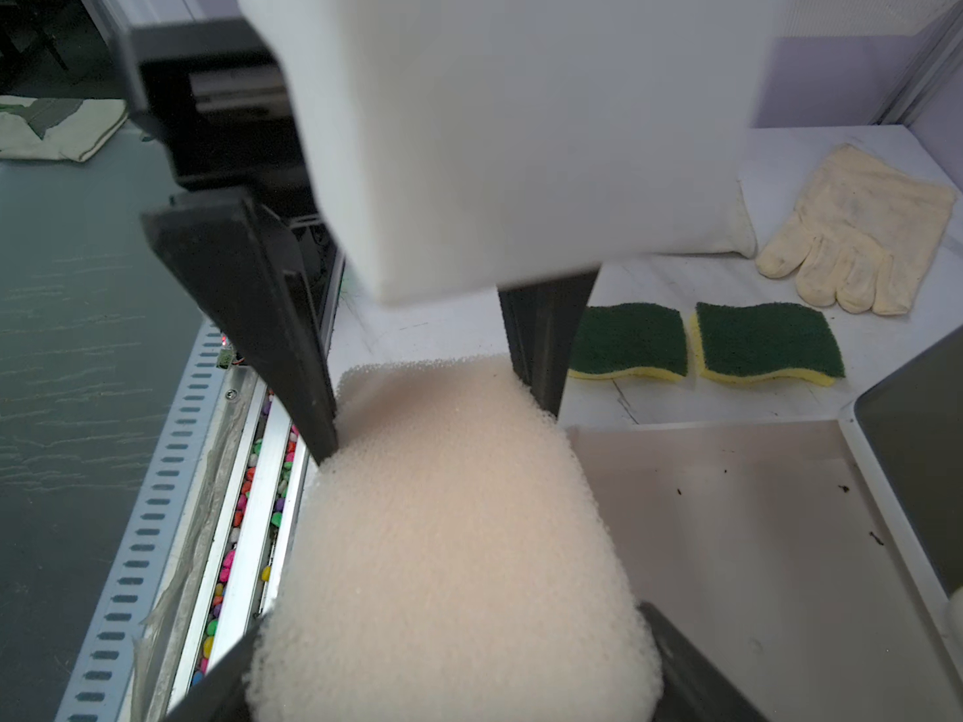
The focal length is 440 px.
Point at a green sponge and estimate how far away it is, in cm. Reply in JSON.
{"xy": [767, 341], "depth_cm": 38.8}
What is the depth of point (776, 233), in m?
0.48
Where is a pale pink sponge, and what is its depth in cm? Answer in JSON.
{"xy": [456, 653], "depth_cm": 7.6}
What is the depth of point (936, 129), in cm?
56.9
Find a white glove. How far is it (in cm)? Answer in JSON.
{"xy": [864, 229], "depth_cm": 47.5}
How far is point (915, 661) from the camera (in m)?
0.22
